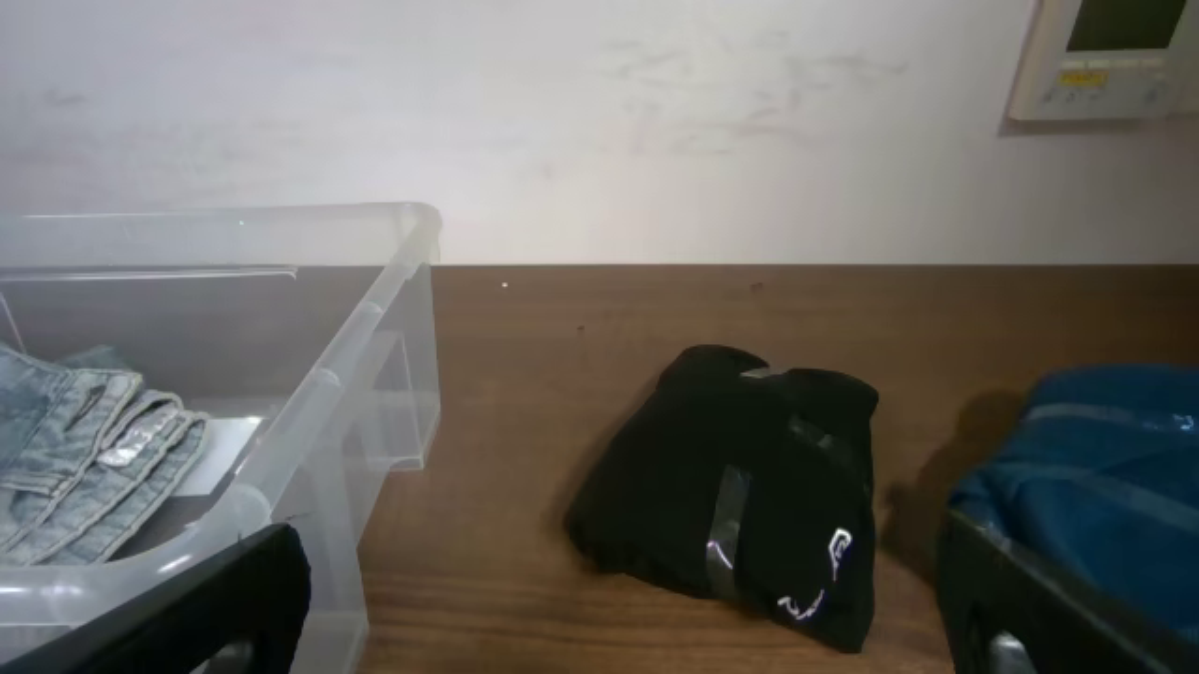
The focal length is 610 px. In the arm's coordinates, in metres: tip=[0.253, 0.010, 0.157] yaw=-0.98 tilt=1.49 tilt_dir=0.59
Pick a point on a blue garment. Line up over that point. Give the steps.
Blue garment: pixel (1083, 489)
Spot straight below the gripper: below the image
Offset right in the image ~ 0.212 m
Offset up in the image ~ 0.133 m
Image right, in the arm's axes = (cos(yaw), sin(yaw)) = (cos(-0.98), sin(-0.98)) = (0.557, -0.830)
Image up, in the arm's axes = (-sin(yaw), cos(yaw)) = (0.830, 0.557)
Move = offset right * image right + offset up * image up = 0.212 * (0.557, -0.830) + 0.133 * (0.830, 0.557) = (0.228, -0.102) m
Target = tip + move = (0.253, 0.010) + (0.228, -0.102) = (0.481, -0.092) m
Length of the move = sqrt(0.228**2 + (-0.102)**2) = 0.250 m
Already lined up (within 0.02 m)? 0.250 >= 0.02, so no
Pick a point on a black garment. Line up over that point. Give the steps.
Black garment: pixel (776, 424)
Spot straight below the gripper: below the image
Offset right in the image ~ 0.089 m
Offset up in the image ~ 0.183 m
Image right, in the arm's axes = (cos(yaw), sin(yaw)) = (cos(-0.98), sin(-0.98)) = (0.557, -0.830)
Image up, in the arm's axes = (-sin(yaw), cos(yaw)) = (0.830, 0.557)
Move = offset right * image right + offset up * image up = 0.089 * (0.557, -0.830) + 0.183 * (0.830, 0.557) = (0.201, 0.028) m
Target = tip + move = (0.253, 0.010) + (0.201, 0.028) = (0.454, 0.038) m
Length of the move = sqrt(0.201**2 + 0.028**2) = 0.203 m
Already lined up (within 0.02 m)? 0.203 >= 0.02, so no
